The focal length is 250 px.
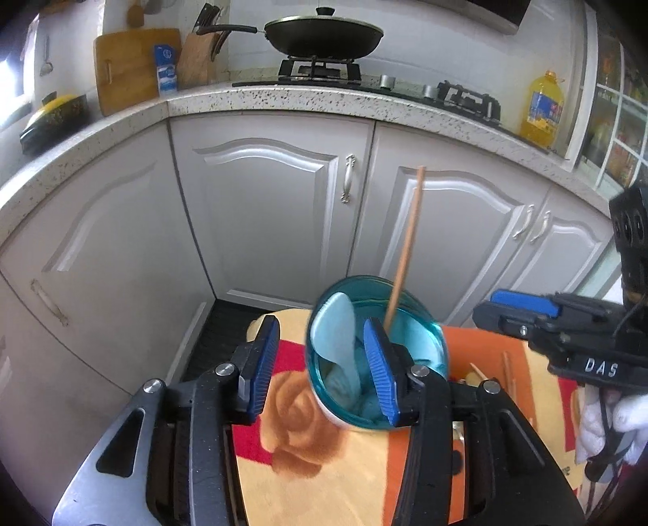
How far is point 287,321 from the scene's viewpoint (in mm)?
340

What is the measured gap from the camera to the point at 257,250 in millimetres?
672

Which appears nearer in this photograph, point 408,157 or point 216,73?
point 408,157

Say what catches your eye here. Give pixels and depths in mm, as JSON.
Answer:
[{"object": "blue cup", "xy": [439, 352], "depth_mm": 191}]

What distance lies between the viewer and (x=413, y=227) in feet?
0.615

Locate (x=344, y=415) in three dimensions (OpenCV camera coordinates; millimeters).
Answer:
(17, 105, 151)

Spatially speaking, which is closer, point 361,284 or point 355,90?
point 361,284

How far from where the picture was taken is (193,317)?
29.12 inches

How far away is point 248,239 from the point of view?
647 millimetres

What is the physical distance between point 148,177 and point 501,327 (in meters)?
0.615

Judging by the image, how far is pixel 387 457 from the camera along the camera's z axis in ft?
0.695

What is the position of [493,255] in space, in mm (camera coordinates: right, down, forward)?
(460, -26, 548)

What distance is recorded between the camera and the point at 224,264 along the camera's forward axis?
0.738m

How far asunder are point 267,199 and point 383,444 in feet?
1.699

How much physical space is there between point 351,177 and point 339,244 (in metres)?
0.186

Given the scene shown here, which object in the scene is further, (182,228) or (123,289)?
(182,228)

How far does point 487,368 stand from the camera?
28.9 centimetres

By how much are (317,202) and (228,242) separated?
0.966 feet
